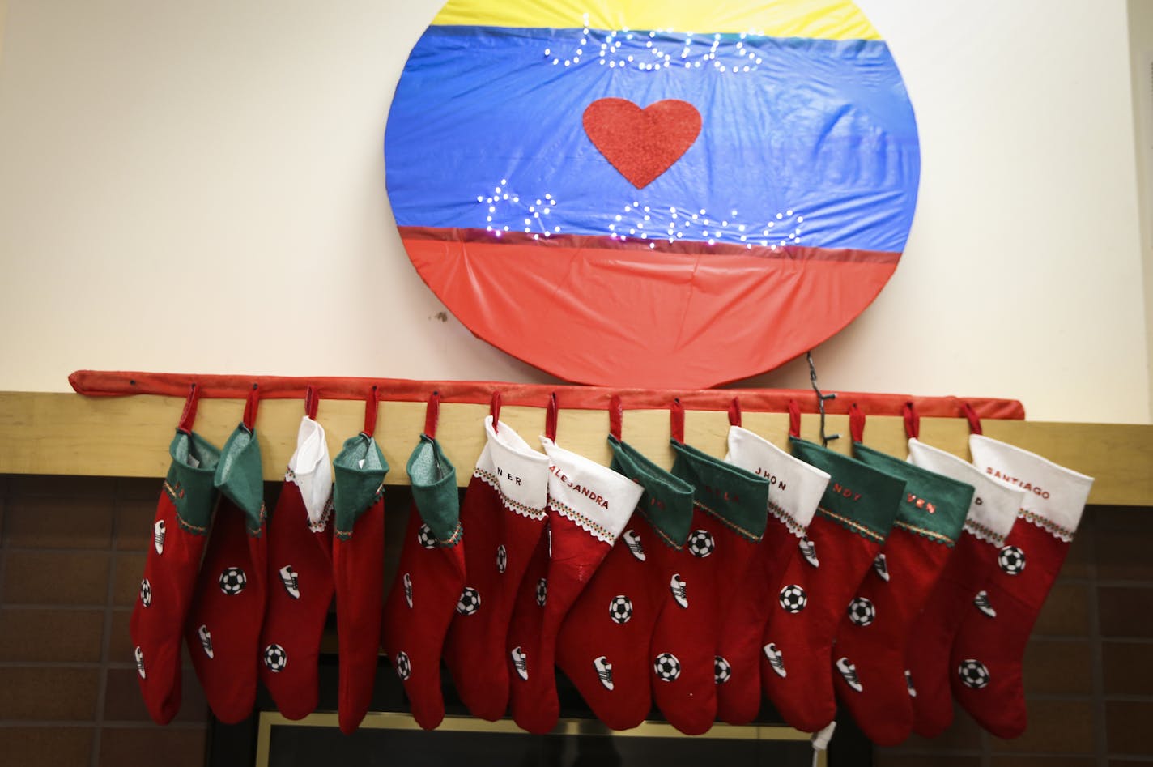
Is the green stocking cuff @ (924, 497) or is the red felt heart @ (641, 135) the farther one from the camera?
The red felt heart is the more distant one.
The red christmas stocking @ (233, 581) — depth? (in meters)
Roughly 1.158 m from the viewpoint.
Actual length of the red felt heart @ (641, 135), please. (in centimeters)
Looks like 18.1 cm.
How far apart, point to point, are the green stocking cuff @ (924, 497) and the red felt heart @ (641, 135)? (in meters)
0.692 m or so.
